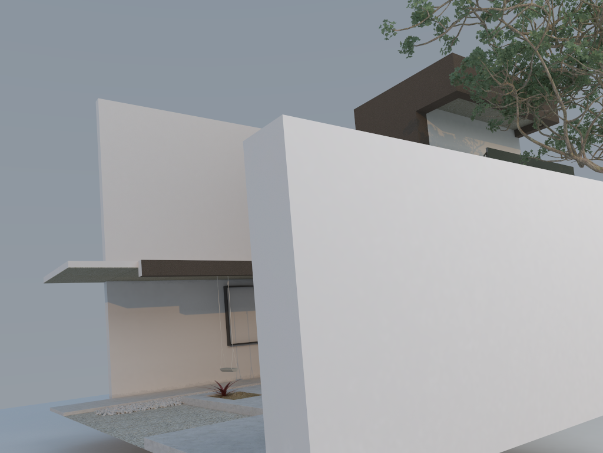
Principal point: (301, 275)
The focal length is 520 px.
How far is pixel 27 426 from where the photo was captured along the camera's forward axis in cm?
1183

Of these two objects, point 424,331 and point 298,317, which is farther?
point 424,331

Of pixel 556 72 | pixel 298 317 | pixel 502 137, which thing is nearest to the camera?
pixel 298 317

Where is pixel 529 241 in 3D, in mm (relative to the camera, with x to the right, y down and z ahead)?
(2017, -302, 4595)

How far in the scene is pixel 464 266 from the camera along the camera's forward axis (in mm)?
4005

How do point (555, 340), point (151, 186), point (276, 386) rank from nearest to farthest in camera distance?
point (276, 386), point (555, 340), point (151, 186)

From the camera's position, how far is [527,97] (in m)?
8.13

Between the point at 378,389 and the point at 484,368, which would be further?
the point at 484,368

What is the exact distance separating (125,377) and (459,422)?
7604 mm

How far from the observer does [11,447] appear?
367 inches

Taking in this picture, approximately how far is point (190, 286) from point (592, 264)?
7.69 m

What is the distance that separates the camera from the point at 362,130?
1155cm

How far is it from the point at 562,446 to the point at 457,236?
390 cm

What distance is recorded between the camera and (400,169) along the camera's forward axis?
12.2 ft

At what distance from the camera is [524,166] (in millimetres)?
4712

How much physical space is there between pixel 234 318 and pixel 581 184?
301 inches

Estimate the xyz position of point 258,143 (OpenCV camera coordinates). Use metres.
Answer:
(-0.28, -0.86, 3.37)

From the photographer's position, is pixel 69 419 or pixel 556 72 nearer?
pixel 556 72

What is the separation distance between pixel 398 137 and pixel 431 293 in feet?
25.0

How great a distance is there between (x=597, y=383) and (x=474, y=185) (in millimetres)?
2395

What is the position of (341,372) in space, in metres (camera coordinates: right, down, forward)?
(0.25, 0.59, 3.16)

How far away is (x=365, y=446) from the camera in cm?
320

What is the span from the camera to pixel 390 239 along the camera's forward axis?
3.56m
